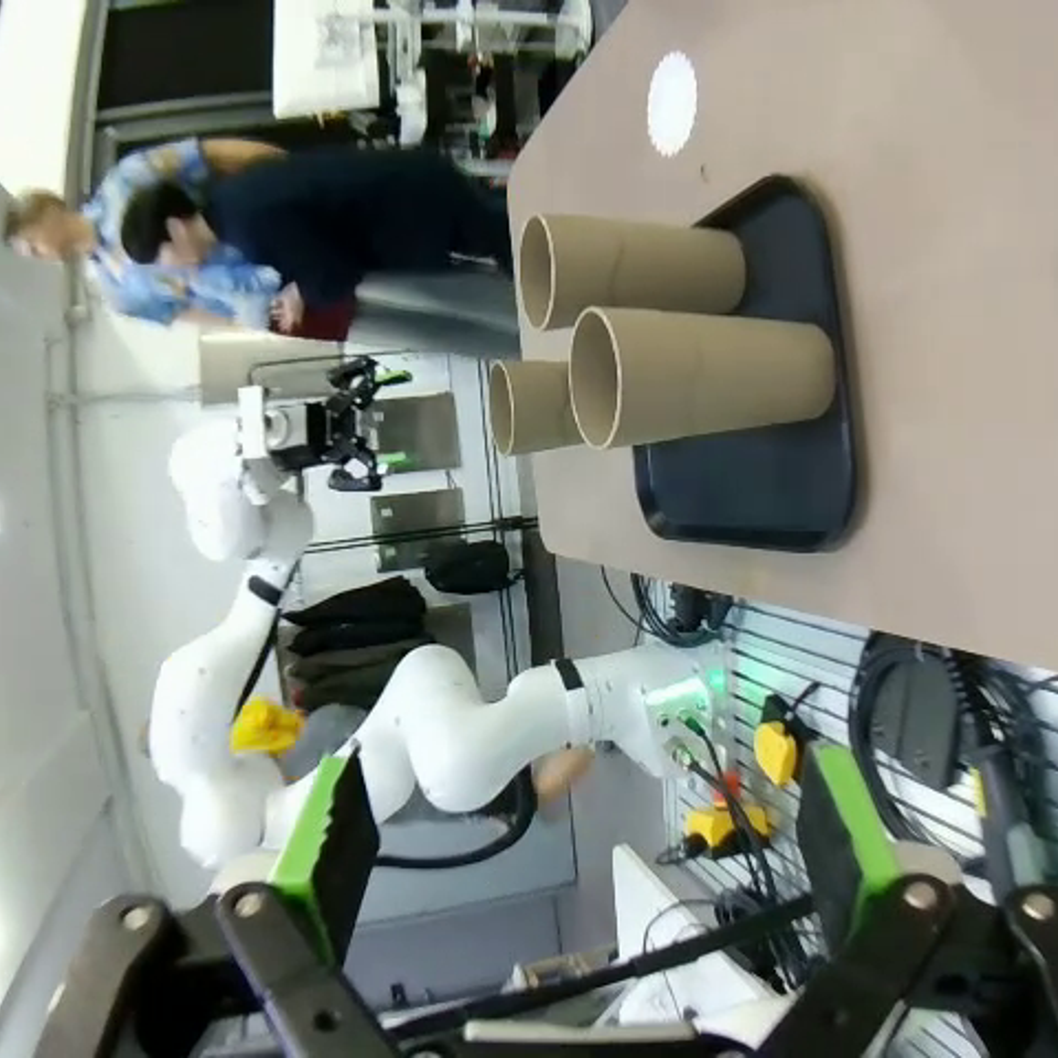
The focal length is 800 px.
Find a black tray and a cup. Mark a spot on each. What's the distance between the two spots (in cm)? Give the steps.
Black tray: pixel (772, 486), depth ≈ 58.2 cm
Cup: pixel (583, 263), depth ≈ 51.4 cm
Gap in the image plane ≈ 20.3 cm
Depth gap = 58.2 - 51.4 = 6.8 cm
Straight-line distance = √(gap in the image plane² + depth gap²) = √(20.3² + 6.8²) = 21.4 cm
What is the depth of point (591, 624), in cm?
357.1
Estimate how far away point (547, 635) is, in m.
4.312
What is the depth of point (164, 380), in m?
3.804
